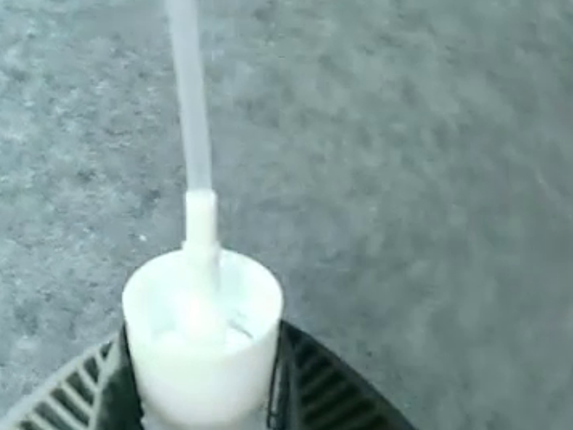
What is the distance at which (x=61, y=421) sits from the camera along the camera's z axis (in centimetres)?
10.3

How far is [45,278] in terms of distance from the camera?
7.18 inches

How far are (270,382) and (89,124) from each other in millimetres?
97

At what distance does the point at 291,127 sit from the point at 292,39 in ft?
0.081

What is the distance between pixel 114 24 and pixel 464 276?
0.120m

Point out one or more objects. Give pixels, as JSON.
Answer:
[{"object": "thin tube", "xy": [180, 40]}]

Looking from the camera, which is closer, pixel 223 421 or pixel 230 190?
pixel 223 421

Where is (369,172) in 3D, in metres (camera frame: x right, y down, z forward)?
(0.024, -0.012, 0.212)

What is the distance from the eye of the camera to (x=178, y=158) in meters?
0.197

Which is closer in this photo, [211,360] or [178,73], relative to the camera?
[211,360]

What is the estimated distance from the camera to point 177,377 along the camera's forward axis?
11.6 cm

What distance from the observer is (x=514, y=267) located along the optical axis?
0.707 ft

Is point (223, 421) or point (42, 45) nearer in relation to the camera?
point (223, 421)

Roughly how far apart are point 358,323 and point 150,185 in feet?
0.229

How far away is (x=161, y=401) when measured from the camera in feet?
0.394

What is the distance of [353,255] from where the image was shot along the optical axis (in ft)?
0.678

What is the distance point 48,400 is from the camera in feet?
0.352

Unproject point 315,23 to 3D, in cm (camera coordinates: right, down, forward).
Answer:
(0.8, -5.4, 21.2)
